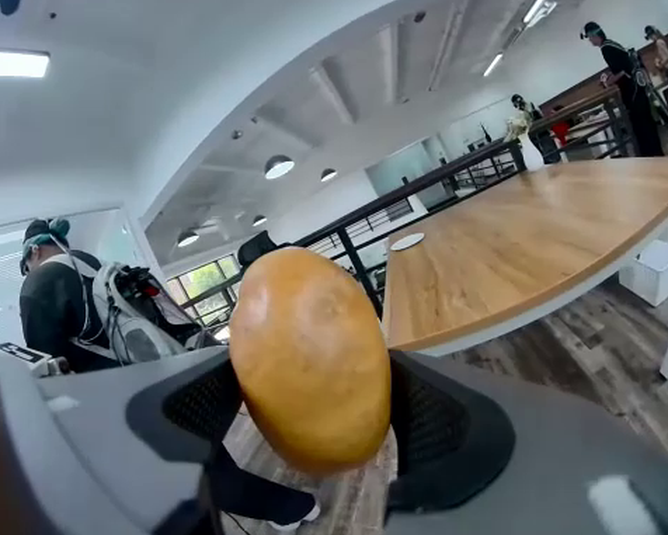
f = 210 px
1. Length of the straight line joining the plate at x=409, y=243 and the spot at pixel x=138, y=120? I need it in metres. No need to be exact. Answer in JSON.
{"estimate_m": 2.8}
2. From this vantage point, how far off is the plate at x=409, y=243? I need it in metres. No need to be exact. Answer in JSON.
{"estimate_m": 0.9}
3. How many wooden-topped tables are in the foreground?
Just one.
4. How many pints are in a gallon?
Eight pints.
5. Now determine: the spot at pixel x=470, y=281 or the spot at pixel x=152, y=138, which is farther from the camera? Answer in JSON.
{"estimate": "spot at pixel x=152, y=138"}
6. Depth estimate for the spot at pixel x=438, y=101, please. I need it in metres. No need to be exact. Answer in JSON.
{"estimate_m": 4.7}
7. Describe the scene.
A smooth, yellow-orange oval object, perhaps a mango or a potato, is between the dark pads of a gripper. Behind it are a wooden-topped table, a dark railing and a bright room with white walls and hanging lamps. A few people wearing headgear and dark clothes are working in the background.
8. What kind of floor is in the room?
The floor looks like grey-brown wood planks.
